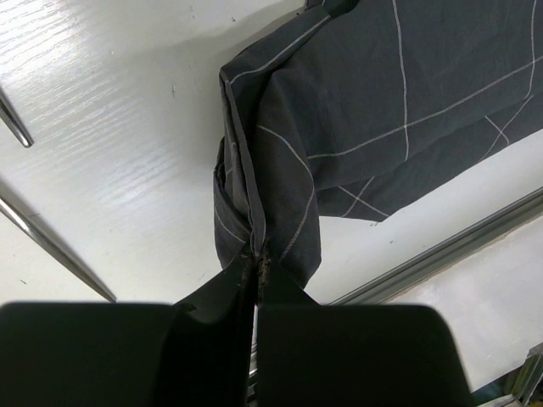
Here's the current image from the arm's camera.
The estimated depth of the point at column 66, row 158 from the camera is 18.8 cm.
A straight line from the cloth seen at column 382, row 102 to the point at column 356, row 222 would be 13.6 cm long.
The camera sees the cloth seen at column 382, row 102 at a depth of 18.9 cm.
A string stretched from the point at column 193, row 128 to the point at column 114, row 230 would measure 9.0 cm.
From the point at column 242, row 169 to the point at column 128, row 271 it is 15.0 cm.
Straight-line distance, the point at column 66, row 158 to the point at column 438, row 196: 30.8 cm.
